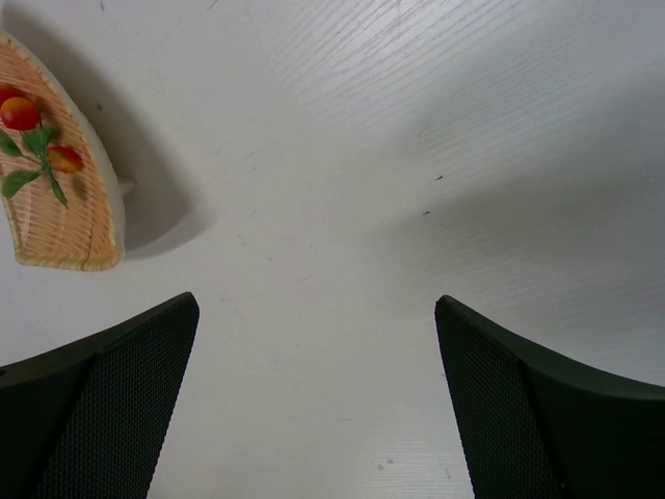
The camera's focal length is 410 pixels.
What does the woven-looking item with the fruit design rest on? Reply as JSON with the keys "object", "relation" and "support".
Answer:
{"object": "woven-looking item", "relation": "on", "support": "pale surface"}
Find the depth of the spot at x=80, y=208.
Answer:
0.373 m
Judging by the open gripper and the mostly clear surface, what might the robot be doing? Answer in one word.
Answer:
Reaching
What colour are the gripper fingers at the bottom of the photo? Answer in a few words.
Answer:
Black
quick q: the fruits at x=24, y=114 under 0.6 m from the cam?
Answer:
yes
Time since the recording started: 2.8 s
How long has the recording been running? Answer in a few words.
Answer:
2.8 s
